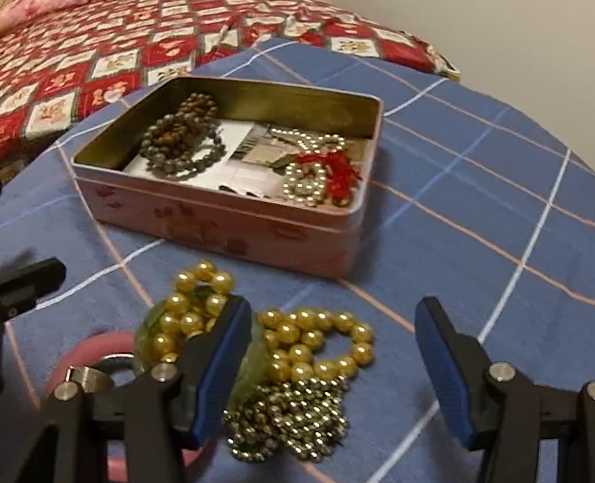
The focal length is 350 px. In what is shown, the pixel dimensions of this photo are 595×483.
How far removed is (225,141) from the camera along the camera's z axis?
0.29m

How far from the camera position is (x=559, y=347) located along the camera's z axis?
15.6cm

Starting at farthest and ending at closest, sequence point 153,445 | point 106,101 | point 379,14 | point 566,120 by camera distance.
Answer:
1. point 379,14
2. point 566,120
3. point 106,101
4. point 153,445

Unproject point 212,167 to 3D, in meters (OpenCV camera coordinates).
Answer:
(-0.068, -0.058, 0.270)

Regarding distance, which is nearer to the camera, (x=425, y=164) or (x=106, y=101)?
(x=425, y=164)

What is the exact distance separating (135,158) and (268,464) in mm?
253

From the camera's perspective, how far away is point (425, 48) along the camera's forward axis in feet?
1.90

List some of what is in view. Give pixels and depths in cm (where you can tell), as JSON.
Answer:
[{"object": "bed", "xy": [109, 53], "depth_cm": 47.2}, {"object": "gold bead necklace", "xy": [315, 339]}]

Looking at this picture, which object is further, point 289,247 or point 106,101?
point 106,101

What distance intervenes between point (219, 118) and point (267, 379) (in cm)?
26.0

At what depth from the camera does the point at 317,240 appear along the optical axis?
0.18m

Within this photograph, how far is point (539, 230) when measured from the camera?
0.731ft

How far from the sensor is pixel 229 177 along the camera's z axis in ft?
0.86

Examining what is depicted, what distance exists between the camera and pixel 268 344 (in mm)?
152

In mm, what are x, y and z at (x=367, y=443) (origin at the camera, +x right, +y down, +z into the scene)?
(29, 91, 137)

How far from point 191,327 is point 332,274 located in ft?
0.28

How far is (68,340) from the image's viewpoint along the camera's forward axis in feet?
0.53

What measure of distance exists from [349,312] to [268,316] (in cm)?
4.5
